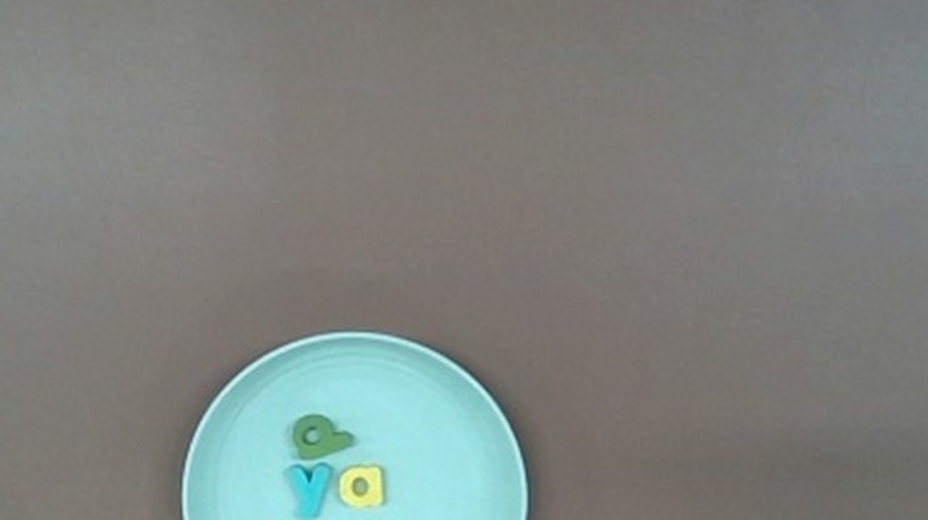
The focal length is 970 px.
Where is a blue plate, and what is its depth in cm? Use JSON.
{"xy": [356, 501], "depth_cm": 57.6}
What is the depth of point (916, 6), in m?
0.526
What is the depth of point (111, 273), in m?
0.565
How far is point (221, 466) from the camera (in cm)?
57.0
